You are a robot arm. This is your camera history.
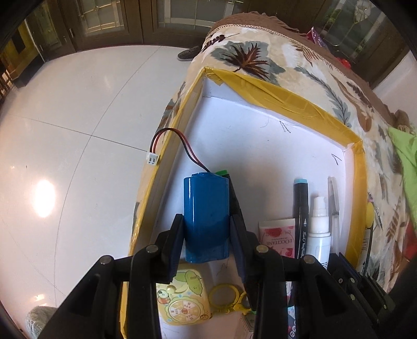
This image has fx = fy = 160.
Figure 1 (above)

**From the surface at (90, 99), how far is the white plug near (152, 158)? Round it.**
89 cm.

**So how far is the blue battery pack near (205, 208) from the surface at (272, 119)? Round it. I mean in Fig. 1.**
13 cm.

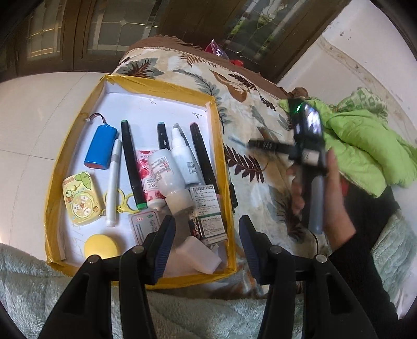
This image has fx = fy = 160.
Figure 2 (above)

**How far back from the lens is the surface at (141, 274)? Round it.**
6 cm.

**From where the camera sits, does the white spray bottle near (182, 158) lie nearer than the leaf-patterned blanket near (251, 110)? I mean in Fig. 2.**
Yes.

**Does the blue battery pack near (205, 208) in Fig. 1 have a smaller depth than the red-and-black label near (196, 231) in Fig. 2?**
Yes.

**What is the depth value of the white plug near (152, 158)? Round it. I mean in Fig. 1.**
11 cm.

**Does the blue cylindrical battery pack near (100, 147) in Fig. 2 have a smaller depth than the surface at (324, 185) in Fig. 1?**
No.

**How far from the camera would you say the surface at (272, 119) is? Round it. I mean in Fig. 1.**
17 cm.

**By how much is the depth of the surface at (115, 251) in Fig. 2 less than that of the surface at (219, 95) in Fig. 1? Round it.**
3 cm.

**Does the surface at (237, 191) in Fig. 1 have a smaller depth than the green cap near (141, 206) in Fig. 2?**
Yes.

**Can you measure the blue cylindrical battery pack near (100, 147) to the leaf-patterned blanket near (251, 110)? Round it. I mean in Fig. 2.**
37 cm.

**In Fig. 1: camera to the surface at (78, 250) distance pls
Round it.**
45 cm.

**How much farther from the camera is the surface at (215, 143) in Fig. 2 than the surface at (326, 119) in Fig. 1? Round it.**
12 cm.

